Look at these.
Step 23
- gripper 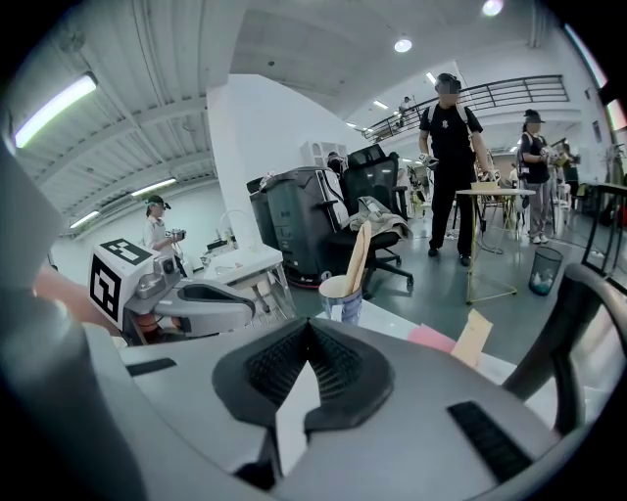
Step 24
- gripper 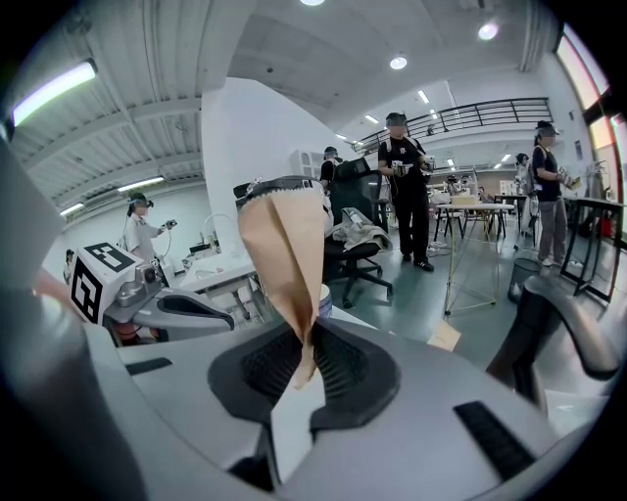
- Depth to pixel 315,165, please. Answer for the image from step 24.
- Looks like 8.6 ft.
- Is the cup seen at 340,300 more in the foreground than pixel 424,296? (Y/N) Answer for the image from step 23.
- Y
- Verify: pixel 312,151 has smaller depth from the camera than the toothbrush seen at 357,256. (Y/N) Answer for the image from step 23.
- N
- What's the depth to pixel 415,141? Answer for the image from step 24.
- The camera is 3.8 ft from pixel 415,141.
